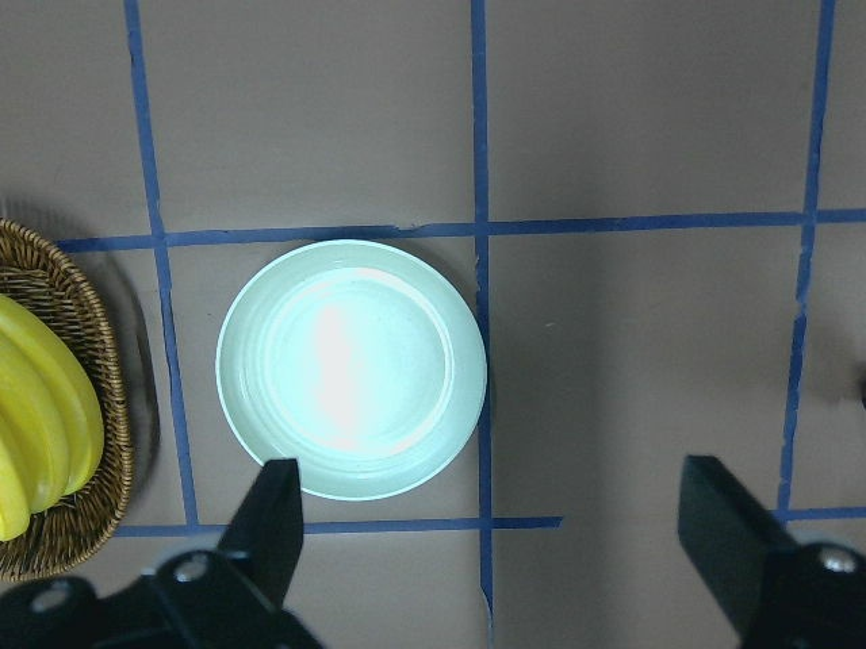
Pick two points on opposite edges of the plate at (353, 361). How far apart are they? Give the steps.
True span ≈ 20.0 cm
Edges: (236, 297), (467, 440)
Apparent span = √((467 - 236)² + (440 - 297)²) = 272 px
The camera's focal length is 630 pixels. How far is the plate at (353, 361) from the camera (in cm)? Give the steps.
Distance = focal length × true span / apparent span = 630 × 20.0 / 272 = 46.3 cm
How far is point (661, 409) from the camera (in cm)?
49.4
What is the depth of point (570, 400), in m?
0.493
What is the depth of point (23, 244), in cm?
44.8
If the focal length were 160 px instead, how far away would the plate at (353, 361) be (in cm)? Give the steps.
Distance = focal length × true span / apparent span = 160 × 20.0 / 272 = 11.8 cm
